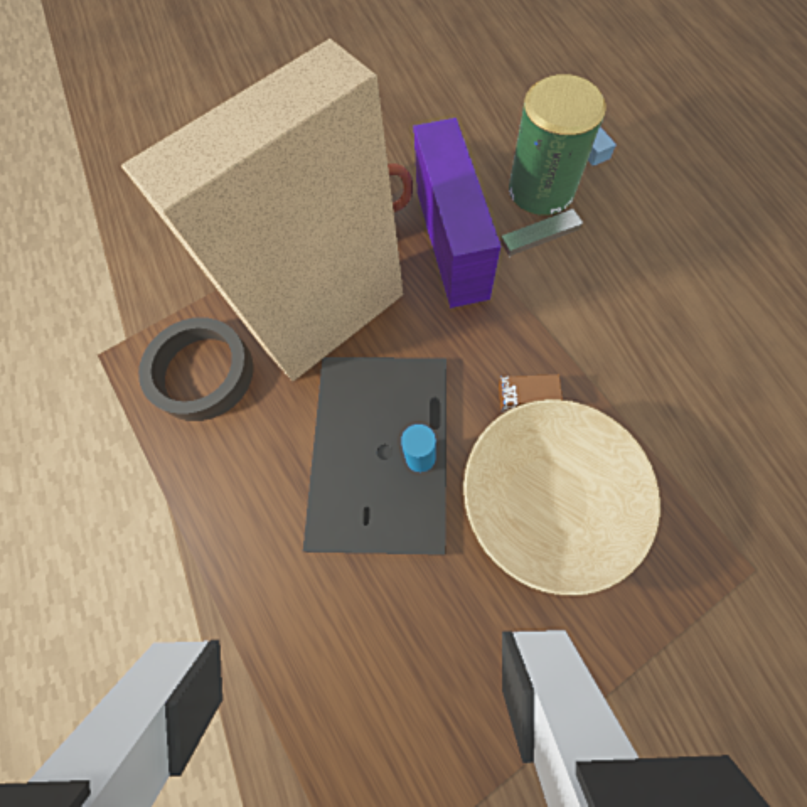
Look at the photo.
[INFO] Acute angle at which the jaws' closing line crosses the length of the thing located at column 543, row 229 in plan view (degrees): 22
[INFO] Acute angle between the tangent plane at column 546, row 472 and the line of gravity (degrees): 90
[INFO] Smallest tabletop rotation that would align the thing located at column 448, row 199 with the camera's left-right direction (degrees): 78
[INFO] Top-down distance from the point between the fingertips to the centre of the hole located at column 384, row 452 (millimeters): 121
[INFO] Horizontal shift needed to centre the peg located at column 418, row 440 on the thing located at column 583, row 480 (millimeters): 116
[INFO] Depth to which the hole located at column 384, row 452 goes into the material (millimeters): 4
